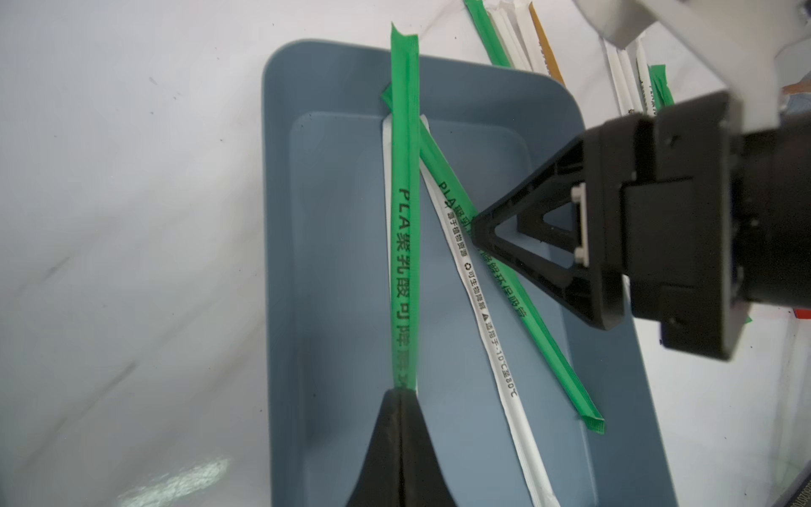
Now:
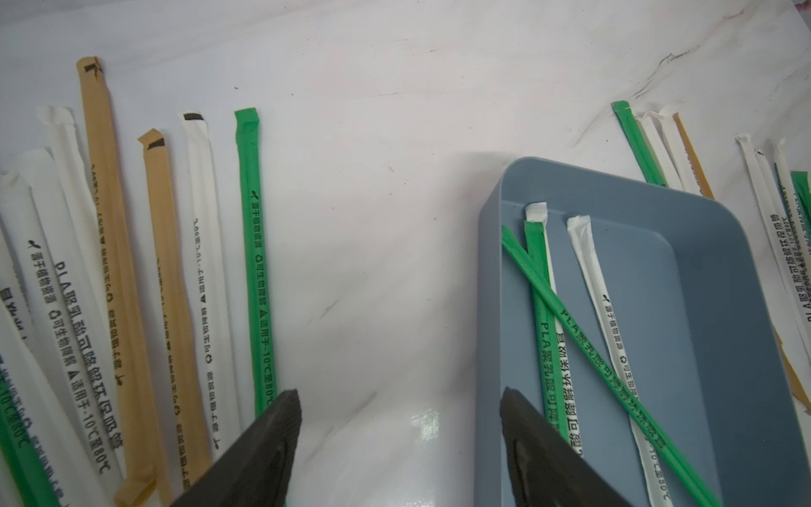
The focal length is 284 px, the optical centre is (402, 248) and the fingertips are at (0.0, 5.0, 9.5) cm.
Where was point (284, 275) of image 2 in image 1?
out of view
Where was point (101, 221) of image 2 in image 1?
out of view
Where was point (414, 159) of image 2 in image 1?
[191, 66]
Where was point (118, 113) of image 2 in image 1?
out of view
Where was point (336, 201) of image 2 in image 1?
[63, 125]
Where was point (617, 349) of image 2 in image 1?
[461, 256]
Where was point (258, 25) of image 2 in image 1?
out of view
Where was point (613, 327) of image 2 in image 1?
[457, 234]
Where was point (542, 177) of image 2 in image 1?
[334, 66]
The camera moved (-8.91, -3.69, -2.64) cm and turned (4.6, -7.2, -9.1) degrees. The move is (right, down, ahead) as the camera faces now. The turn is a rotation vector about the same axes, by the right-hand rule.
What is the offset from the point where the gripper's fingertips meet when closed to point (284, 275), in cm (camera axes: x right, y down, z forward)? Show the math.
Same point in image 1: out of view, so can't triangulate
Estimated depth ≈ 16.5 cm
Right of the camera = (x − centre x) × depth ÷ focal length = (284 − 402) × 16.5 ÷ 284 = -6.9 cm
Down from the camera = (y − centre y) × depth ÷ focal length = (275 − 248) × 16.5 ÷ 284 = 1.6 cm
From the fingertips = (right, down, depth) − fingertips = (-6.9, 1.6, 16.5) − (0.0, 5.0, 9.5) = (-6.9, -3.4, 7.0) cm
Would closing now pinch that exact spot? no
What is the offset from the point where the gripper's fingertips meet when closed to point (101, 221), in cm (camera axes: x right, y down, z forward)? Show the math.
Same point in image 1: out of view, so can't triangulate
Estimated depth ≈ 14.6 cm
Right of the camera = (x − centre x) × depth ÷ focal length = (101 − 402) × 14.6 ÷ 284 = -15.5 cm
Down from the camera = (y − centre y) × depth ÷ focal length = (221 − 248) × 14.6 ÷ 284 = -1.4 cm
From the fingertips = (right, down, depth) − fingertips = (-15.5, -1.4, 14.6) − (0.0, 5.0, 9.5) = (-15.5, -6.4, 5.1) cm
Would closing now pinch that exact spot? no
